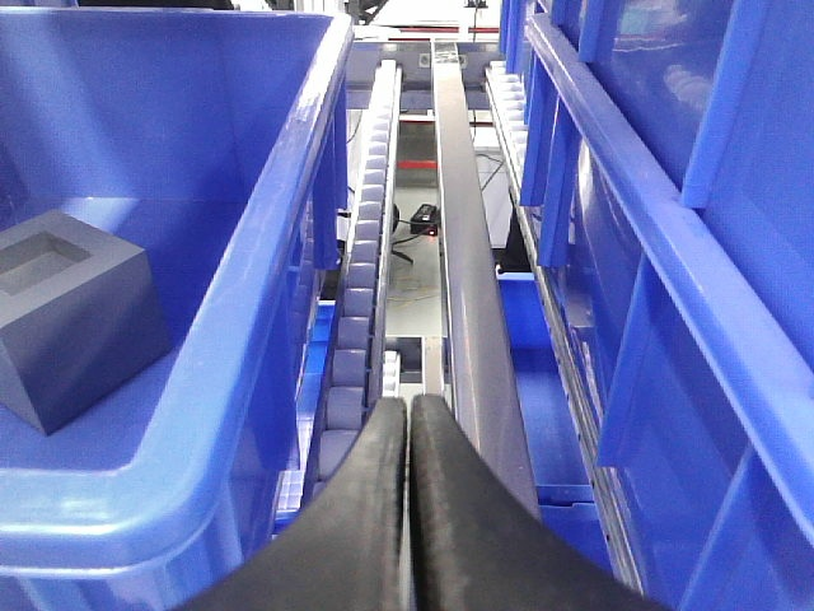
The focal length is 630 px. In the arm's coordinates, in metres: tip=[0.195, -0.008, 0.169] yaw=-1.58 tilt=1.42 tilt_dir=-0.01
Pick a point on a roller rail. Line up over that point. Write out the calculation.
Roller rail: pixel (363, 293)
Going straight down, the gripper lands at: (401, 520)
Offset right in the image ~ -0.025 m
Offset up in the image ~ 0.342 m
Image right, in the arm's axes = (cos(yaw), sin(yaw)) = (cos(-1.58), sin(-1.58)) = (-0.009, -1.000)
Image up, in the arm's axes = (-sin(yaw), cos(yaw)) = (1.000, -0.009)
Move = offset right * image right + offset up * image up = -0.025 * (-0.009, -1.000) + 0.342 * (1.000, -0.009) = (0.342, 0.022) m
Target = tip + move = (0.195, -0.008) + (0.342, 0.022) = (0.537, 0.014) m
Length of the move = sqrt(0.342**2 + 0.022**2) = 0.343 m
Lined up before moving (within 0.02 m)? 0.343 >= 0.02, so no
